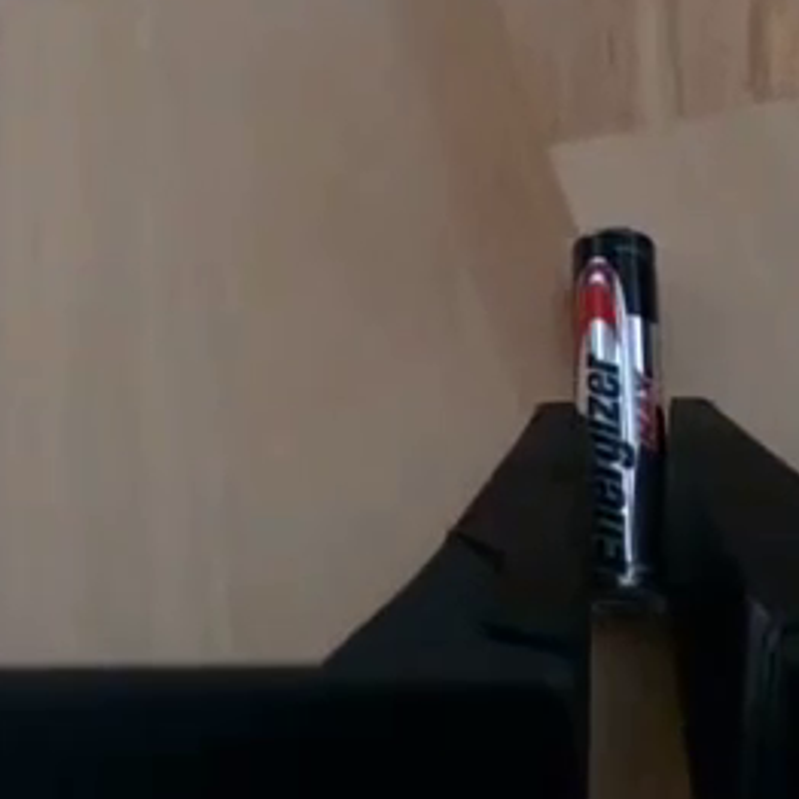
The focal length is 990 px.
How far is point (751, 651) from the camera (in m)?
0.063
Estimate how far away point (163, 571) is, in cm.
10.5
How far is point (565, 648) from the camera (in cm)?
6.0
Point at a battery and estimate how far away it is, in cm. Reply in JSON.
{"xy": [620, 376], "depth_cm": 10.5}
